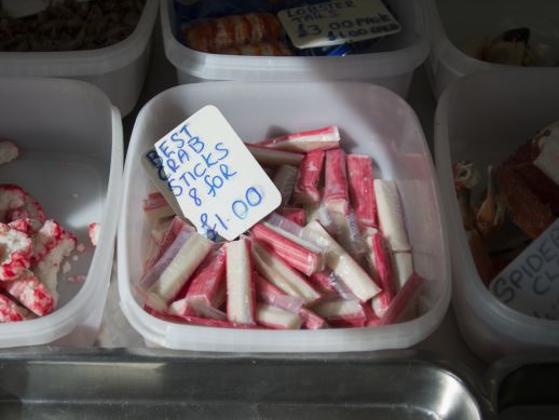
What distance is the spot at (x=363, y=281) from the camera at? 0.628 metres.
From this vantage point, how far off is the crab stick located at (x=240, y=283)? 0.620 metres.
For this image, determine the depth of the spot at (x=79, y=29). 0.774 metres.
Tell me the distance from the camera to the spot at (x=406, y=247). 0.653 metres.
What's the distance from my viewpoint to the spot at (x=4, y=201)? 0.684 metres.
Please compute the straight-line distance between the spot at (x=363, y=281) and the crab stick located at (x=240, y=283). 0.079 metres.
